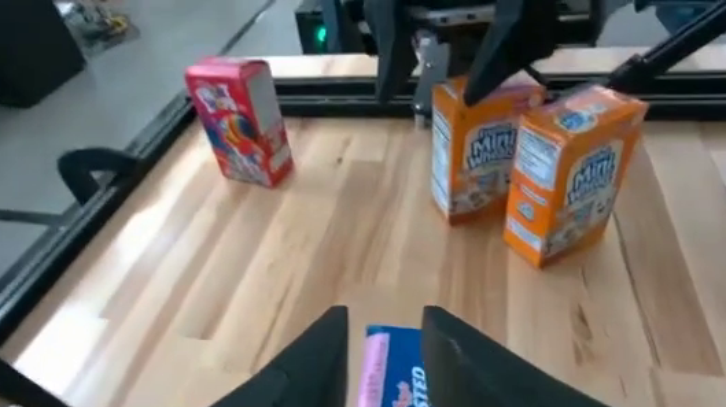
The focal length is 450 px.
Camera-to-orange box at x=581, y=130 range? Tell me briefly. The depth is 27.8 cm.
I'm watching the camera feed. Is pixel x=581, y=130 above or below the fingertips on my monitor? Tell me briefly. In the shot, pixel x=581, y=130 is above the fingertips.
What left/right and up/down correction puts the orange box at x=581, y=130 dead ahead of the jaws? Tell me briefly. 13.5 cm right and 3.1 cm up in the gripper frame.
